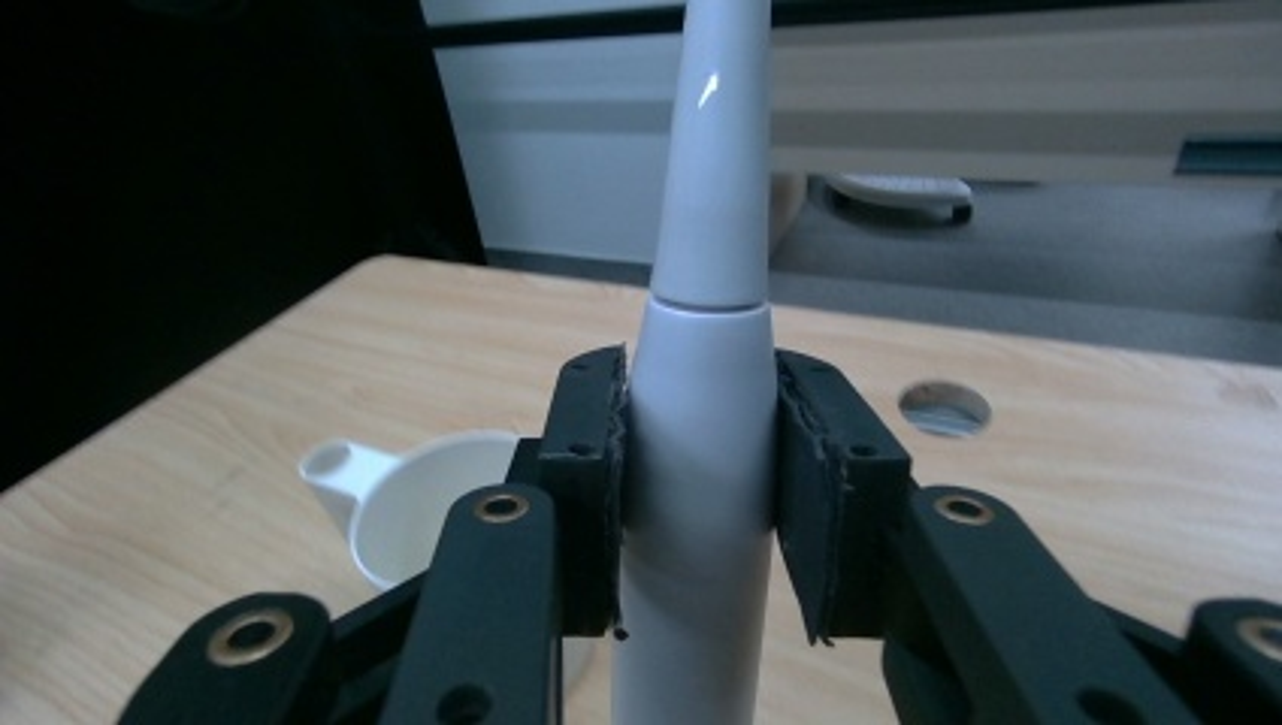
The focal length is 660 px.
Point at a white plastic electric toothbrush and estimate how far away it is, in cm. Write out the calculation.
Pixel: (699, 385)
Opposite edges: (637, 359), (773, 366)
Span in pixels = √((773 − 637)² + (366 − 359)²) = 136 px
Real span ≈ 1.8 cm
Distance from the camera = focal length × real span ÷ span in pixels = 660 × 1.8 ÷ 136 = 8.7 cm
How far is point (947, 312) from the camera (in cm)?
143.9
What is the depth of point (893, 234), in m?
1.755
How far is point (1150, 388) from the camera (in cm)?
37.1
